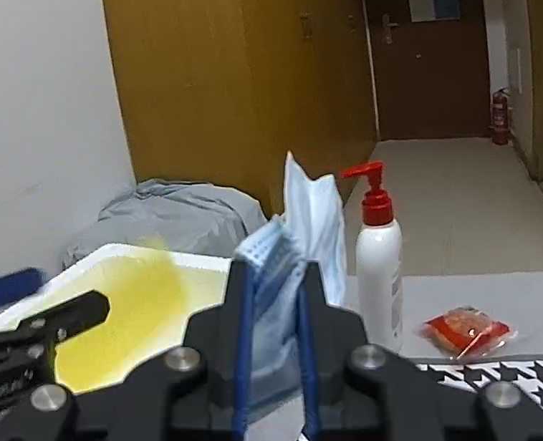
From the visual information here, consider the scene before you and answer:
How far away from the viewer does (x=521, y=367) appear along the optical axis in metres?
0.361

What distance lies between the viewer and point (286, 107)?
174.6 cm

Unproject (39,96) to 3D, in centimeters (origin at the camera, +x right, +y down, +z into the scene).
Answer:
(-76.9, -38.8, 126.3)

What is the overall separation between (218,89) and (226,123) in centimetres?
12.3

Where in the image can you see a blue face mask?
[298, 246]

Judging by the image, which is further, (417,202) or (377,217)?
(417,202)

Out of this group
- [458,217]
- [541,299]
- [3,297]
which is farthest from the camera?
[458,217]

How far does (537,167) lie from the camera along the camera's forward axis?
8.079 feet

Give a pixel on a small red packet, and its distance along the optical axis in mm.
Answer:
(466, 332), 398 mm

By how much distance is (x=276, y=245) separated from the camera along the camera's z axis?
0.122m

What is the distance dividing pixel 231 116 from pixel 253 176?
0.230 m

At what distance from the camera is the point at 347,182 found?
2.725 meters

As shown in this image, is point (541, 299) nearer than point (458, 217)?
Yes

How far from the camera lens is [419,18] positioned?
130.11 inches

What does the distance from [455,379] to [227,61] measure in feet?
4.236

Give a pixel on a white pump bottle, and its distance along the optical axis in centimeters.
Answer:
(378, 268), 36.9 centimeters

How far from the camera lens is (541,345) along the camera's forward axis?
37.7 cm

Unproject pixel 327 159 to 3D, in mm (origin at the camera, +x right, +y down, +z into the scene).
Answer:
(294, -322, 2300)

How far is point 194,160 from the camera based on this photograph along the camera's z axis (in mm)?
1637

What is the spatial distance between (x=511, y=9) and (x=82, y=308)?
345.3 cm
